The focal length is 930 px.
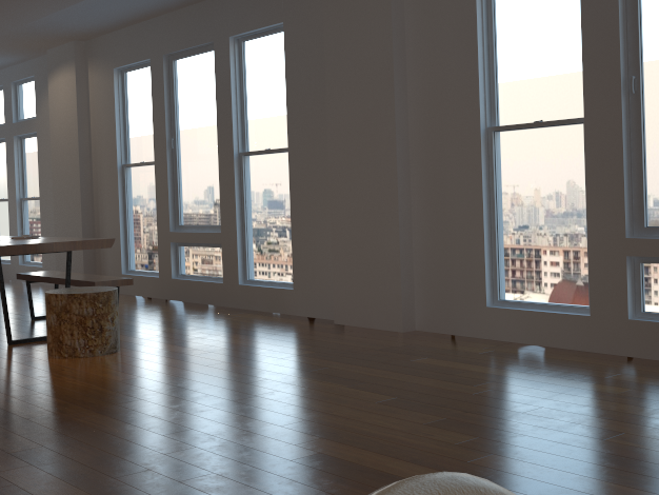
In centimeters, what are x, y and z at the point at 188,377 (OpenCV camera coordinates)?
(-76, 70, 501)

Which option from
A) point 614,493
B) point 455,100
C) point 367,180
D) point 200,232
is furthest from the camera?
point 200,232

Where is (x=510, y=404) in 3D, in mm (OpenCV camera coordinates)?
(791, 692, 4215)

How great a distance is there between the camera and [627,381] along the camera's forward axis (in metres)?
4.65

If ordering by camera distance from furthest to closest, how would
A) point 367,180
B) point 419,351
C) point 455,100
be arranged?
point 367,180 > point 455,100 > point 419,351

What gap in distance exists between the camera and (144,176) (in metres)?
9.23

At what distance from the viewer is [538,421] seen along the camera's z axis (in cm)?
391

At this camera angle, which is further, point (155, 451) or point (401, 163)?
point (401, 163)

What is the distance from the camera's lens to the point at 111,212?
9647 millimetres

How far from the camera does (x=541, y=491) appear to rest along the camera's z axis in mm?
3028

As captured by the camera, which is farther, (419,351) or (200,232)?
(200,232)

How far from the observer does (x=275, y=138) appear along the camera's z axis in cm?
770

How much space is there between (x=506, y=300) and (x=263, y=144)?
2.74 m

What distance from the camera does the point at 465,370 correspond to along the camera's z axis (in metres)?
5.04

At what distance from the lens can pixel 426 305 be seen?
6.40 meters

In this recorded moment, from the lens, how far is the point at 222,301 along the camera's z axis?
8213mm

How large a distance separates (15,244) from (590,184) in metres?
3.59

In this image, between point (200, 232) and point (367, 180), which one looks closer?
point (367, 180)

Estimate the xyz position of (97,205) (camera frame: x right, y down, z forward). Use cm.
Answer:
(-249, -45, 987)

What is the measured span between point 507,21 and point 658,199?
1496 millimetres

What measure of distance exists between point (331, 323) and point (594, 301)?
2.12 meters

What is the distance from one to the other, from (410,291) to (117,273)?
421 centimetres

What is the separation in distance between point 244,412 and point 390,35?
314 cm
